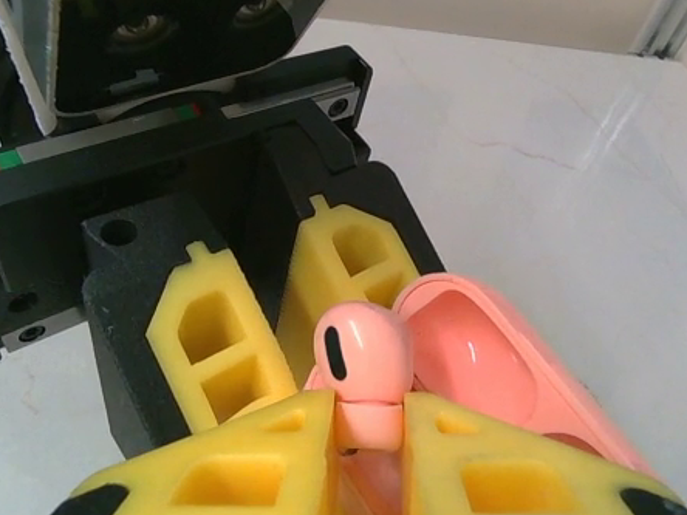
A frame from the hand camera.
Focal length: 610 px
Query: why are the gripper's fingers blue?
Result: They aren't blue, the gripper's fingers are yellow.
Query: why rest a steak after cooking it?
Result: Resting lets the juices settle back into the meat, so less runs out when you cut it.
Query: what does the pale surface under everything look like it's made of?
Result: It looks like polished marble or marble-look tile, with faint veins.
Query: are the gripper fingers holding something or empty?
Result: They're closed around a small rounded object.
